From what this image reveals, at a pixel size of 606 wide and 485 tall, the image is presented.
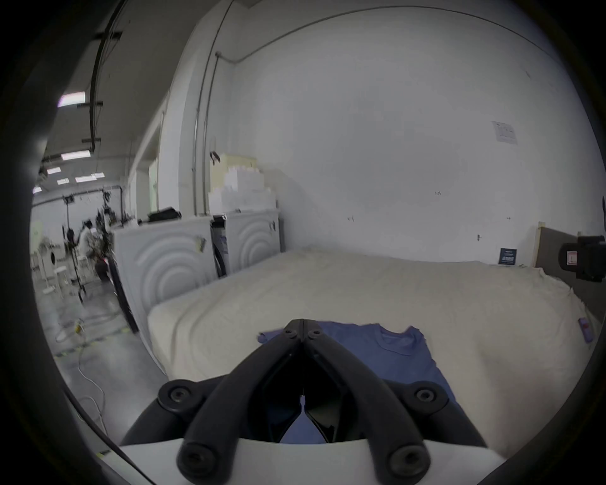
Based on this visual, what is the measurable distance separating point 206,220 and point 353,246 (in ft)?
3.387

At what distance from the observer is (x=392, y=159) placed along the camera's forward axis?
1065mm

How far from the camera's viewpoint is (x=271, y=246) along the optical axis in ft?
4.694

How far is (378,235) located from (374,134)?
75.0 centimetres

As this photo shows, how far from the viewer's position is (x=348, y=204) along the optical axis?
1.302m

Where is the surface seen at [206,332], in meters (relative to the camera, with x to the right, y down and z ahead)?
(-0.297, 0.277, 0.454)

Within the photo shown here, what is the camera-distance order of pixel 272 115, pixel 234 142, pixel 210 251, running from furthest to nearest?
pixel 234 142, pixel 272 115, pixel 210 251

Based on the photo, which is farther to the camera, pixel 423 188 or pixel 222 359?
pixel 423 188

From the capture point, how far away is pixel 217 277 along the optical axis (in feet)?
3.276

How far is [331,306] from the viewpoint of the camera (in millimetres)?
597

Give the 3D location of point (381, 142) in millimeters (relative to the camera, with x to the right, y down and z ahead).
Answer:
(555, -717, 1077)

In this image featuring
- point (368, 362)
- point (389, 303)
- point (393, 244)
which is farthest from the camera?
point (393, 244)

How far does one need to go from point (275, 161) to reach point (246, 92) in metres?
1.131

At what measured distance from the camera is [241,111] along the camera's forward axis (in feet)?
5.519

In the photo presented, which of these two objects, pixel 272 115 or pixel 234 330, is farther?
pixel 272 115

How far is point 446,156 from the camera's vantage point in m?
0.859

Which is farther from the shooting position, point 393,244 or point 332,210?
point 332,210

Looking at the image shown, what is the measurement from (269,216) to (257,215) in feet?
0.468

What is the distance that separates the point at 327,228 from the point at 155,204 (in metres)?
2.434

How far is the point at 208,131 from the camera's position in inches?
62.63

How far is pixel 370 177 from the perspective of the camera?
117.8 cm

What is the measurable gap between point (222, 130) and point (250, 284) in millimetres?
1961

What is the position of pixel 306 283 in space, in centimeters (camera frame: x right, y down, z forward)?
(1.2, 18.2, 79.1)
